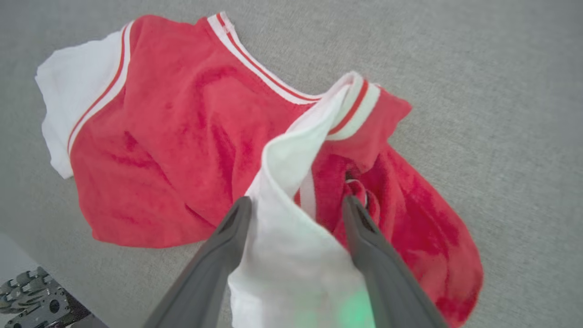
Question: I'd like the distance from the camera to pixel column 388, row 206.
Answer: roughly 136 mm

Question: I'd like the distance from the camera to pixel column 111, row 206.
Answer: roughly 161 mm

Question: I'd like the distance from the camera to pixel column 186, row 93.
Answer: roughly 153 mm

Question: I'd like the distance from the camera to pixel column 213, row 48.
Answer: roughly 185 mm

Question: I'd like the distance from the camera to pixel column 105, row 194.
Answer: roughly 162 mm

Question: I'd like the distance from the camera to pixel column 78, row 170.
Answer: roughly 169 mm

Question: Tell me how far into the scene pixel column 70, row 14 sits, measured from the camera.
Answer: roughly 237 mm

